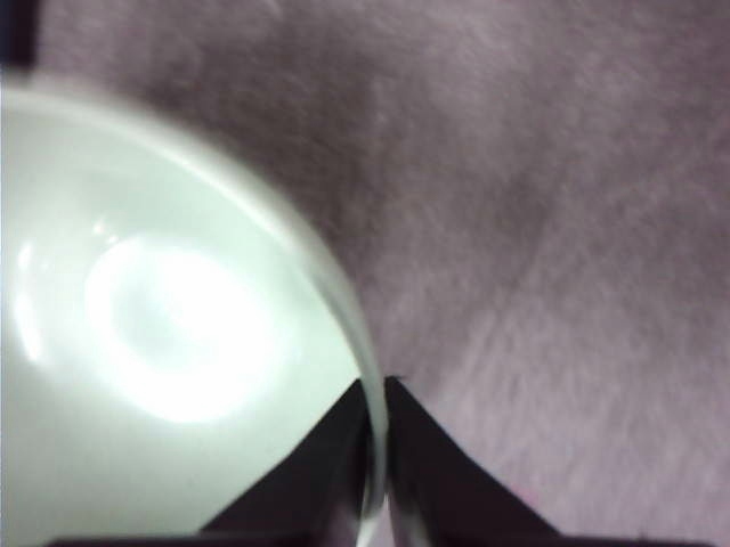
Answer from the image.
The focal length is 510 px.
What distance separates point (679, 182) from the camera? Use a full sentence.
The camera is separated from point (679, 182) by 0.140 meters.

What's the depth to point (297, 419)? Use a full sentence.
Point (297, 419) sits 0.145 meters from the camera.

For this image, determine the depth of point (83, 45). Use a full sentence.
The depth of point (83, 45) is 0.160 meters.

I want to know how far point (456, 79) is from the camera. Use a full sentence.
In this image, the depth of point (456, 79) is roughly 0.145 meters.

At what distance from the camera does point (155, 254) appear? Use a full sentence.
Measured from the camera, point (155, 254) is 0.142 meters away.

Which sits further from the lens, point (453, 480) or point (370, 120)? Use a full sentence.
Of the two, point (370, 120) and point (453, 480), the farther is point (370, 120).

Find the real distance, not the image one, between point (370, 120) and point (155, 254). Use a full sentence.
The vector from point (370, 120) to point (155, 254) has a length of 0.071 meters.

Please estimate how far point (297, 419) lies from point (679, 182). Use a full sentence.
The real-world distance between point (297, 419) and point (679, 182) is approximately 0.123 meters.

